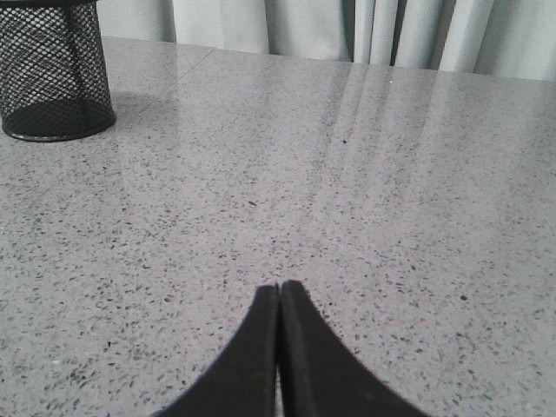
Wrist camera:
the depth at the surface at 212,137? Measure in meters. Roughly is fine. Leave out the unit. 0.34
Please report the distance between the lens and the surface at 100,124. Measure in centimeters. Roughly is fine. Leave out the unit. 33
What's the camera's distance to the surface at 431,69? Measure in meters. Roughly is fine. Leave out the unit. 0.60
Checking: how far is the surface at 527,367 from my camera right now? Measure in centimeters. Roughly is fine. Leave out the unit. 17
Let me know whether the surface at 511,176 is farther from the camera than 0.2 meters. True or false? true
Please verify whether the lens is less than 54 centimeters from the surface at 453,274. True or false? true
